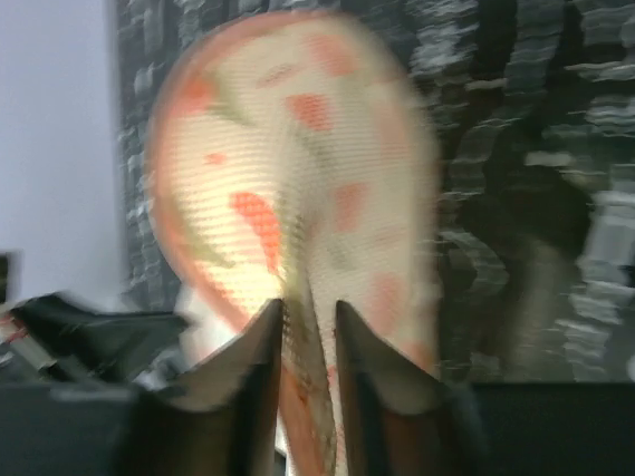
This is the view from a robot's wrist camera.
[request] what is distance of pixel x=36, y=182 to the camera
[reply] ~600 mm
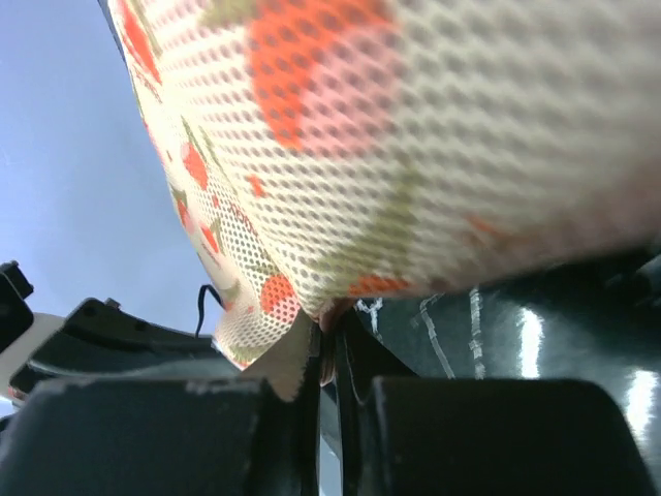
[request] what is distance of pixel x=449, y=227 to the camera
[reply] ~76 mm
